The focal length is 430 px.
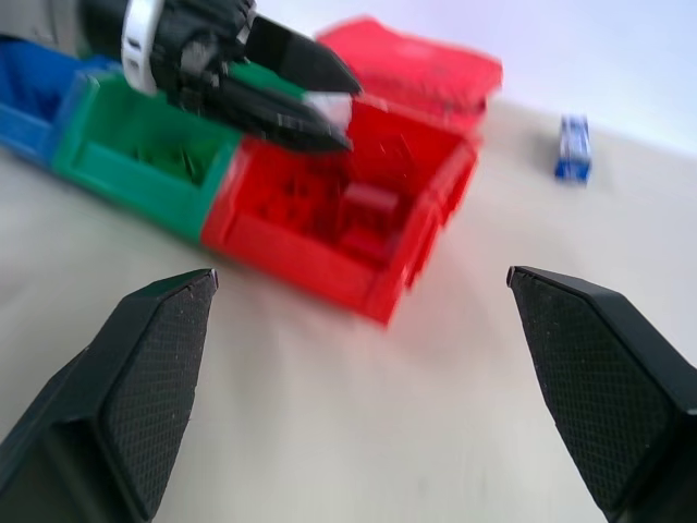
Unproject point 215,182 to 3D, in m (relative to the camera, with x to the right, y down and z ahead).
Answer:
(-0.075, -0.046, 0.253)

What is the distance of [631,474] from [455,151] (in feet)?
0.831

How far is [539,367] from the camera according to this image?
0.296 feet

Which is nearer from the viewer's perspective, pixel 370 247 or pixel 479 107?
pixel 370 247

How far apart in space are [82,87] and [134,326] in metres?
0.278

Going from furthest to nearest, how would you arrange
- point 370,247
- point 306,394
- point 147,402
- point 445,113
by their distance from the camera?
point 445,113
point 370,247
point 306,394
point 147,402

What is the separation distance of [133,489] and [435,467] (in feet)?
0.503

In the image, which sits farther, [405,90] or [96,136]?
[405,90]

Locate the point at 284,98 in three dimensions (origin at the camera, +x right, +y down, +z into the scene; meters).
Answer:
(-0.030, -0.084, 0.223)

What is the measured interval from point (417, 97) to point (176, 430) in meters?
0.464

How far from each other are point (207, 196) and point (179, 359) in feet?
0.624

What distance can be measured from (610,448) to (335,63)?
23.8 cm

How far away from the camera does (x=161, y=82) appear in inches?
8.27

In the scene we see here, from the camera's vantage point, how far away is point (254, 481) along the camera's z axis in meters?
0.172

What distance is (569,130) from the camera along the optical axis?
0.500m

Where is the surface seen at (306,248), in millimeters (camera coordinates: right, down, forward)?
(-20, -6, 244)

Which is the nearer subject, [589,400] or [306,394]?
[589,400]

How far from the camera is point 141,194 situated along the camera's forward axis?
0.265m

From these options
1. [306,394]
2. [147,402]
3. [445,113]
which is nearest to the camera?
[147,402]

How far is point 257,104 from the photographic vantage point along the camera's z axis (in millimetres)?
213

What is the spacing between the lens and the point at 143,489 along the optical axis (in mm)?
64

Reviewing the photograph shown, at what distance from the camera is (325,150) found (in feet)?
0.784

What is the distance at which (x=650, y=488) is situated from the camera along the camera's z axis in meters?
0.061
